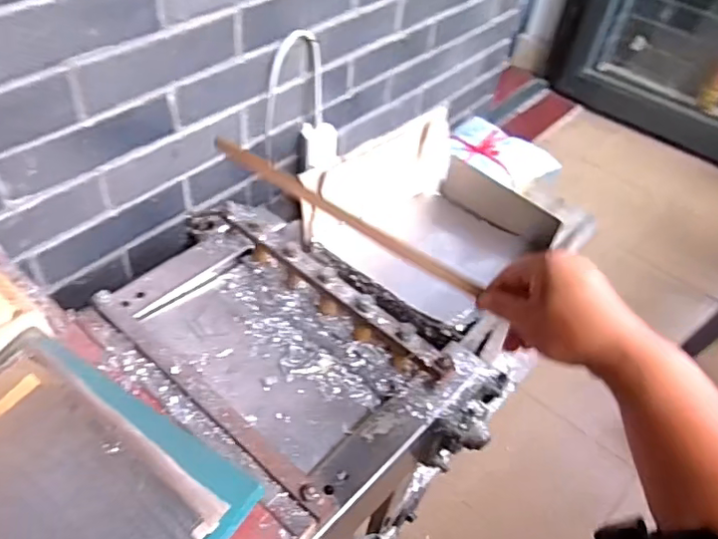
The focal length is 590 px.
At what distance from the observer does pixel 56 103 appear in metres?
0.64

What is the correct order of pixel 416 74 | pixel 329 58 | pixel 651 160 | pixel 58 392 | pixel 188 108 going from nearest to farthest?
1. pixel 58 392
2. pixel 188 108
3. pixel 329 58
4. pixel 416 74
5. pixel 651 160

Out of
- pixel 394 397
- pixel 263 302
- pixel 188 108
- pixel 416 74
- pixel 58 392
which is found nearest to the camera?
pixel 58 392

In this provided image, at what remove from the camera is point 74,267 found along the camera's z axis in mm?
759

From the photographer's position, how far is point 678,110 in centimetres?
193.4

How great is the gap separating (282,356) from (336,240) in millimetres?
188

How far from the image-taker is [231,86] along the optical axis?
2.668 ft

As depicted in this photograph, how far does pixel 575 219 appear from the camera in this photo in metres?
1.39

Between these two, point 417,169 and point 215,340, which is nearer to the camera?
point 215,340

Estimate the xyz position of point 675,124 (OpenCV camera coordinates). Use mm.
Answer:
(971, -433, 1906)

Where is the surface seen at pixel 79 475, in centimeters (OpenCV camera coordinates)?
(-18.0, 13.3, 35.7)

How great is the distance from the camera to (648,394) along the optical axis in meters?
0.35

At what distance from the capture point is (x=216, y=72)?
0.78 m

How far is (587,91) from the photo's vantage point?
6.582 feet

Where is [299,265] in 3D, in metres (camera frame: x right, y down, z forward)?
(-0.058, -0.001, 0.564)

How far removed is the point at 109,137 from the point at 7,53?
0.15 m

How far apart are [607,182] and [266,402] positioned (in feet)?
5.49

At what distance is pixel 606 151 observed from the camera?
74.29 inches

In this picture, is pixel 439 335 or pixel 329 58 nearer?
pixel 439 335

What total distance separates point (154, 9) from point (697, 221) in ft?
5.13

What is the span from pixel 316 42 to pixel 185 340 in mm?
543

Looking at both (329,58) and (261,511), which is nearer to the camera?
(261,511)

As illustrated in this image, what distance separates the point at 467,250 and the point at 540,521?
1.768ft
